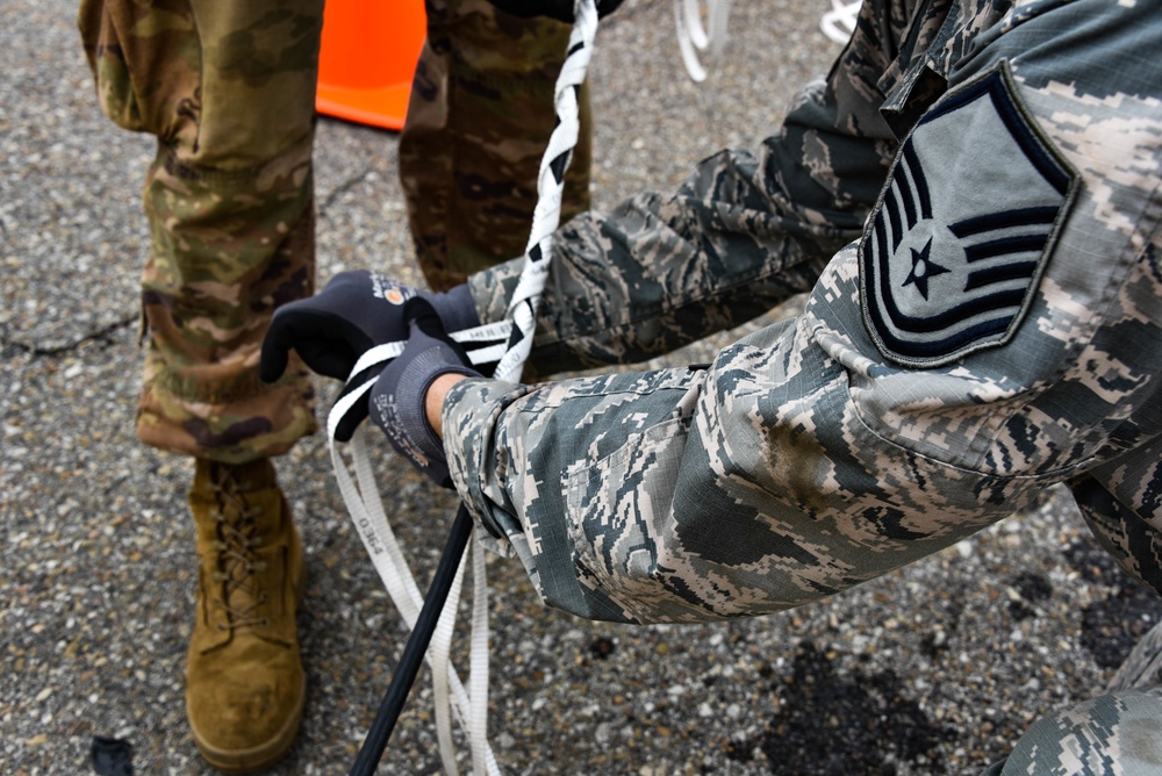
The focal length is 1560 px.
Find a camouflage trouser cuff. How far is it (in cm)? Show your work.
Location: (228, 421)
Opposite edges: (137, 428), (314, 414)
Size in pixels = √((314 − 137)² + (428 − 414)²) = 178 px
Actual size ≈ 13.9 cm
Depth = focal length × actual size / size in pixels = 1560 × 13.9 / 178 = 121.8 cm
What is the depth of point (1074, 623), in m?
1.29
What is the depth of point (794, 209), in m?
1.12
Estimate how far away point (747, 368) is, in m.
0.87
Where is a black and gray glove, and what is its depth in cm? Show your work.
Location: (352, 330)
Opposite edges: (259, 365), (468, 293)
Size in pixels = √((468 − 259)² + (365 − 293)²) = 221 px
Actual size ≈ 15.5 cm
Depth = focal length × actual size / size in pixels = 1560 × 15.5 / 221 = 109.4 cm
